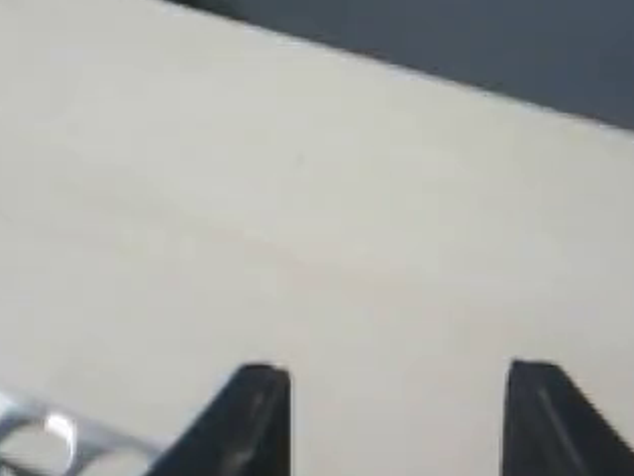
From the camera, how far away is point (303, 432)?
15.72 inches

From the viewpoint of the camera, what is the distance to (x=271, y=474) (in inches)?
4.10

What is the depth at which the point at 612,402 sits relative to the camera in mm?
402

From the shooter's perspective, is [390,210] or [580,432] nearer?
[580,432]

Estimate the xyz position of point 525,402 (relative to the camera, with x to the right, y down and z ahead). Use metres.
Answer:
(0.022, 0.017, 0.106)

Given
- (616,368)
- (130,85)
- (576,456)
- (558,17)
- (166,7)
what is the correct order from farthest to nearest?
(558,17)
(166,7)
(130,85)
(616,368)
(576,456)

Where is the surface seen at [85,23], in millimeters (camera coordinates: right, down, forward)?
(-144, -135, 632)

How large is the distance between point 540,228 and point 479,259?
3.8 cm

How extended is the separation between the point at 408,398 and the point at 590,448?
1.040 ft

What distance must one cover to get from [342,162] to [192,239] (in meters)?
0.09

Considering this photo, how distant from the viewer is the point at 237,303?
451 millimetres

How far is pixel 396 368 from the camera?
1.378ft

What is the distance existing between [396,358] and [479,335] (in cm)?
3.8

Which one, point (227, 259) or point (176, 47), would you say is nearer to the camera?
point (227, 259)

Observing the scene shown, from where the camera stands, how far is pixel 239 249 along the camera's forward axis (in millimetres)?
477

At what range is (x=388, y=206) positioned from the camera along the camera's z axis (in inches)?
19.47

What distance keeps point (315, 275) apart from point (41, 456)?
0.18 meters

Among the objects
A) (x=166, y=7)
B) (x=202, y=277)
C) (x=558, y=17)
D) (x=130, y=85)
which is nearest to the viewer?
(x=202, y=277)

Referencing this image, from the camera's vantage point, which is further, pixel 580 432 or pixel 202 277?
pixel 202 277

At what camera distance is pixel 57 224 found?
0.49 meters

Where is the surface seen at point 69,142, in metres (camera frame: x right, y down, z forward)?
(-0.131, -0.052, 0.542)

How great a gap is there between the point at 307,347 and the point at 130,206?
0.13 metres

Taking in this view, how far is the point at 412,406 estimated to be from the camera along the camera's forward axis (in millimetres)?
405
